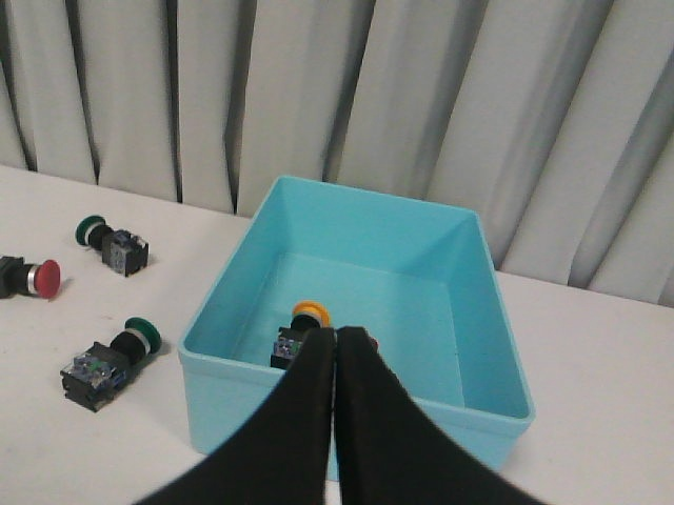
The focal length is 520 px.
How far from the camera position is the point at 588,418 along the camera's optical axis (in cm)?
48.9

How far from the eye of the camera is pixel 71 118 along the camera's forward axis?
2.169 feet

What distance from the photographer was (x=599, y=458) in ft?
1.477

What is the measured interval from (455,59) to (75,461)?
0.512 meters

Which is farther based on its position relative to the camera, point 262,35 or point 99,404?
point 262,35

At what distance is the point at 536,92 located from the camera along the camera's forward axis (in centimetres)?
55.4

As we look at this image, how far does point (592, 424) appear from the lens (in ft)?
1.586

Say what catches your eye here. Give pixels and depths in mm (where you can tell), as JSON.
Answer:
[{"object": "turquoise box", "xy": [463, 305], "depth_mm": 540}, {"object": "yellow button", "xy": [299, 332]}]

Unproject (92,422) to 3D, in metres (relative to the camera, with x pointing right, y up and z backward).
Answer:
(-0.184, -0.139, -0.399)

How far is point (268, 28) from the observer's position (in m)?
0.558

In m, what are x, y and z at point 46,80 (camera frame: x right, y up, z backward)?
(-0.345, 0.193, -0.630)

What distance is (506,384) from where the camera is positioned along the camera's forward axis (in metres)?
0.380

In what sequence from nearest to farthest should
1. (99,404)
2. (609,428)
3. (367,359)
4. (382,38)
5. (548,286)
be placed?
(367,359)
(99,404)
(609,428)
(382,38)
(548,286)

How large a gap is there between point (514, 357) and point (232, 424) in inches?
8.18

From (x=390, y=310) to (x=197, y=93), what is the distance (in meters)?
0.340

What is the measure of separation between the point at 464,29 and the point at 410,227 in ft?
0.722

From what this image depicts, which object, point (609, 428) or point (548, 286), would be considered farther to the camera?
point (548, 286)

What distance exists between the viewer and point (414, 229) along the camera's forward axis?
609 mm
